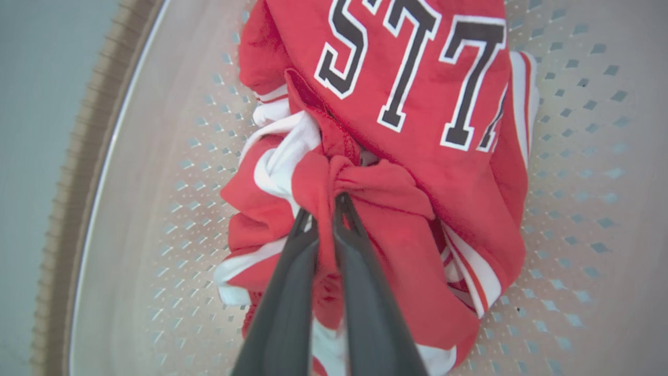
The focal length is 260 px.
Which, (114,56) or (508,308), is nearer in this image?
(114,56)

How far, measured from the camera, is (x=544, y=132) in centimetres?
13.7

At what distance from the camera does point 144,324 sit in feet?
0.483

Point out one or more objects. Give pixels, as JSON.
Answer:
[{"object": "clothing", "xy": [417, 157]}]

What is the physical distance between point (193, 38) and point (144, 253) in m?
0.126

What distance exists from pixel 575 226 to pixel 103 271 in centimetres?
23.1

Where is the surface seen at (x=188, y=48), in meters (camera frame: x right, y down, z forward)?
(-0.080, -0.071, 0.137)

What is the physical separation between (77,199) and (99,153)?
2.2 centimetres

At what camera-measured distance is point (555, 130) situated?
0.430 ft

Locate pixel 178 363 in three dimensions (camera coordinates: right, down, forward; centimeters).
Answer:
(-9.5, 11.3, 15.0)

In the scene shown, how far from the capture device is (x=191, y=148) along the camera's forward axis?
0.164m

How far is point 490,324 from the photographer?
14.5 cm

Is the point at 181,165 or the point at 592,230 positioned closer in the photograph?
the point at 592,230

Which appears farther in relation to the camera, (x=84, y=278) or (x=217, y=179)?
(x=217, y=179)

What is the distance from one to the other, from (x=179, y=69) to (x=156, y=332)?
0.517 feet

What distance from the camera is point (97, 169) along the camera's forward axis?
0.113 m

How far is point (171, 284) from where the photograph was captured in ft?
0.557

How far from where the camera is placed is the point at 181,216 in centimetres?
17.1
